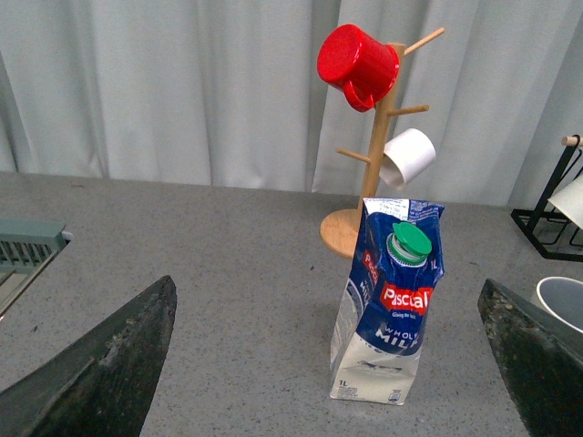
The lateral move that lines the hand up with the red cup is six centimetres to the right.
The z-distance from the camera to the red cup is thirty-nine centimetres.
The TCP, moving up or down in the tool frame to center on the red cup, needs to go two centimetres up.
